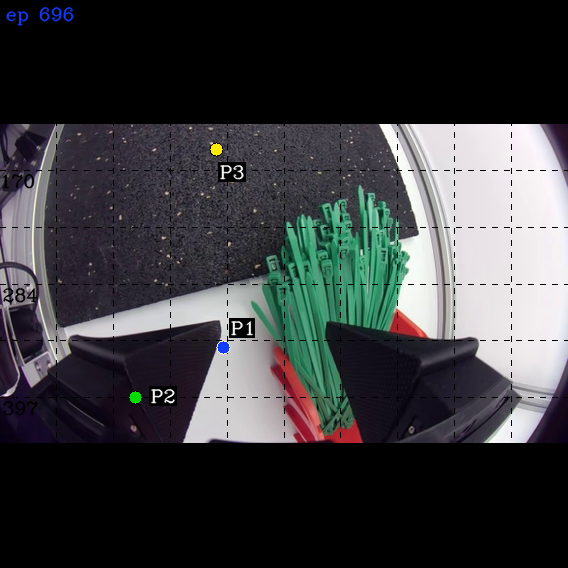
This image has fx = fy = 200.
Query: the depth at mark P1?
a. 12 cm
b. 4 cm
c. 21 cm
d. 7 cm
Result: c
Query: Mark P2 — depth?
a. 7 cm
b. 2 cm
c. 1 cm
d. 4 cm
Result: d
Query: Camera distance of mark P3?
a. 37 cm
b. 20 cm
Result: b
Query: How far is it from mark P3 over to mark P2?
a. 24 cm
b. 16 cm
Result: a
